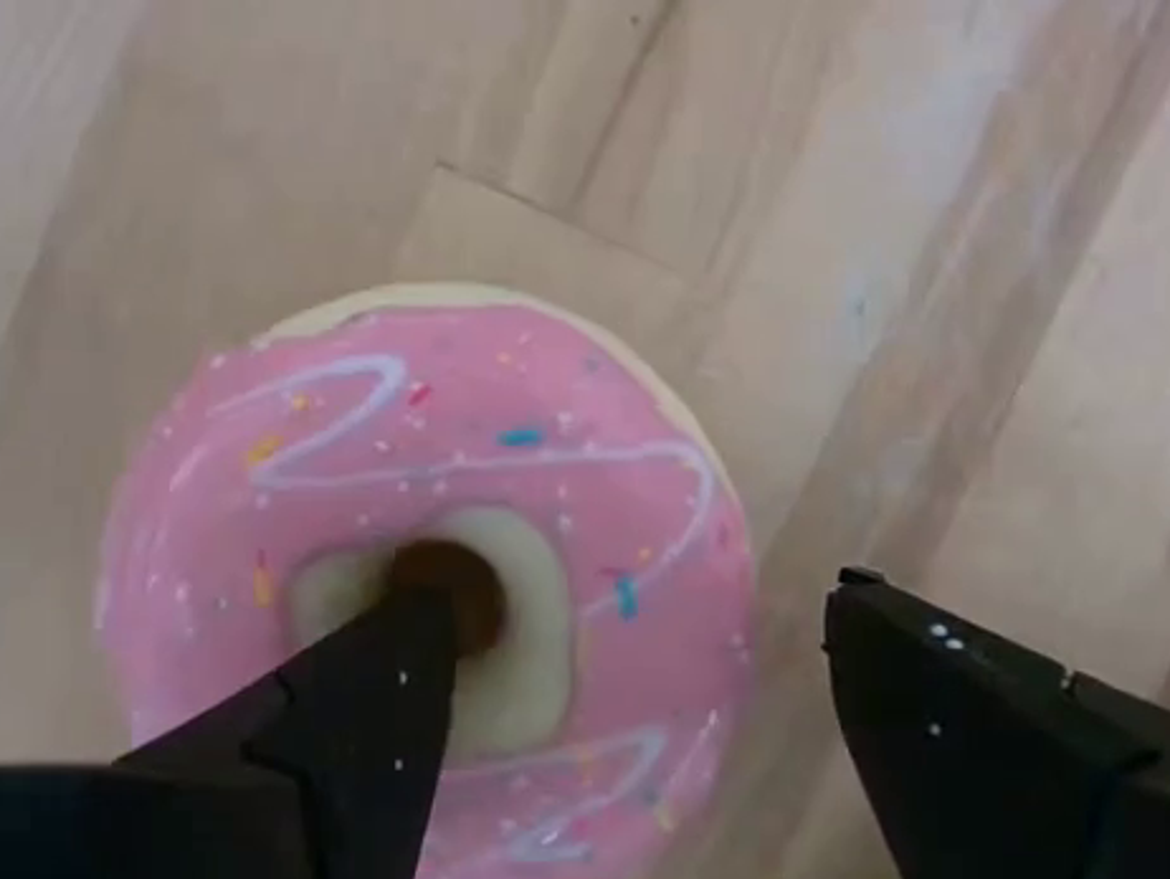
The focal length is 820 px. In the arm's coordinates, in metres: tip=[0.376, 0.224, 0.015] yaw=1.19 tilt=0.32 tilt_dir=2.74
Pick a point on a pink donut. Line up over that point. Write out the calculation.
Pink donut: pixel (507, 457)
Spot straight below the gripper: (639, 598)
Error right in the image: about -0.016 m
Error up in the image: about 0.019 m
Image right, in the arm's axes = (cos(yaw), sin(yaw)) = (cos(1.19), sin(1.19)) = (0.372, 0.928)
Image up, in the arm's axes = (-sin(yaw), cos(yaw)) = (-0.928, 0.372)
Move = error right * image right + error up * image up = -0.016 * (0.372, 0.928) + 0.019 * (-0.928, 0.372) = (-0.024, -0.008) m
New position = tip + move = (0.376, 0.224) + (-0.024, -0.008) = (0.352, 0.216) m
Distance to move = sqrt((-0.024)^2 + (-0.008)^2) = 0.025 m
Already lined up (within 0.02 m)? 0.025 >= 0.02, so no
